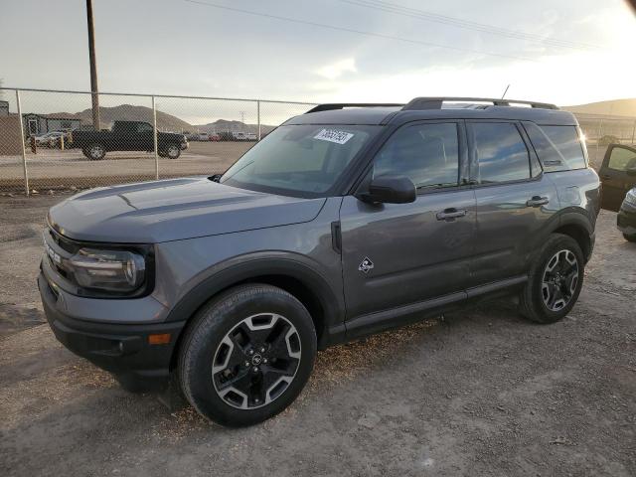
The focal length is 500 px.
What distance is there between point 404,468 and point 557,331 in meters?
2.44

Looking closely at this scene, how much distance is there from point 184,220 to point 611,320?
398cm

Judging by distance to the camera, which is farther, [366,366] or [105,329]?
[366,366]

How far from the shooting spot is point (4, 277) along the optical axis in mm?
5305

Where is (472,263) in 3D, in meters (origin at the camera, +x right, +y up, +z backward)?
(1.14, -0.19, -3.69)

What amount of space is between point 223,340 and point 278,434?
25.4 inches

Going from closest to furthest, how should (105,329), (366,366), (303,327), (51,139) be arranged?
(105,329), (303,327), (366,366), (51,139)

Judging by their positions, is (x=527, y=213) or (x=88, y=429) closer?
(x=88, y=429)

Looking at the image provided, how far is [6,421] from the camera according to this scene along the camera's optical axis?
2.85 metres

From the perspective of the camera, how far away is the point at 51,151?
24.5m

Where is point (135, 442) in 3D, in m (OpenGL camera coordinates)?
(-0.98, -1.10, -2.70)

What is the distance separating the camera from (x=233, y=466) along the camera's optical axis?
253cm

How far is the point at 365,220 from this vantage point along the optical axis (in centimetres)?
307

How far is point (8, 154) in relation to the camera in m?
23.7

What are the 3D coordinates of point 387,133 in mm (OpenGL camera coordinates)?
(458, 695, -3316)

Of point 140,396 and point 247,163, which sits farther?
point 247,163

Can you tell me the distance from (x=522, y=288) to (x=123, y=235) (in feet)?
10.5

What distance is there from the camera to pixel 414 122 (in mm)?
3475

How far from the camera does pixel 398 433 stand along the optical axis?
9.23 feet

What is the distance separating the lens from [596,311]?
4777mm

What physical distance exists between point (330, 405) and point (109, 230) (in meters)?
1.66

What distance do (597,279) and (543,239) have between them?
217 centimetres

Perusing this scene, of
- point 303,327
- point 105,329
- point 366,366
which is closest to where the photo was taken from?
point 105,329
